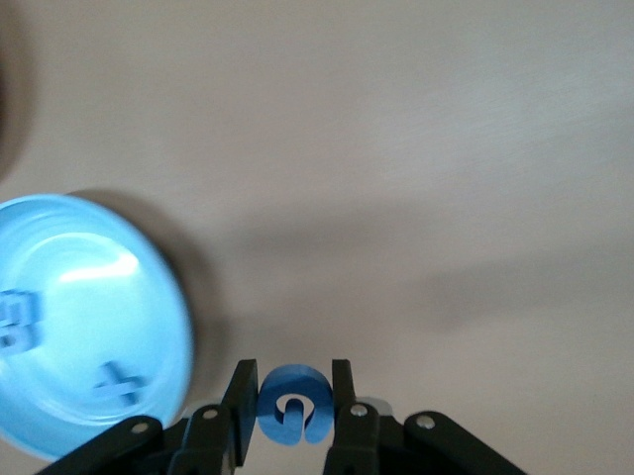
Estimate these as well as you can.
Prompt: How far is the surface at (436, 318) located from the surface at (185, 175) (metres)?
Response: 0.196 metres

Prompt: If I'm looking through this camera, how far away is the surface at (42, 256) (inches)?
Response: 11.4 inches

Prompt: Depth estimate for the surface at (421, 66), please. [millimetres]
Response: 233 millimetres

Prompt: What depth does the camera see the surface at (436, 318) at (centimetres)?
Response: 25.1 centimetres

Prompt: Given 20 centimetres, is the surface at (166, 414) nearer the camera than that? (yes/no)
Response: No

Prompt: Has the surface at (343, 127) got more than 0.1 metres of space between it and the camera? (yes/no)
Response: Yes

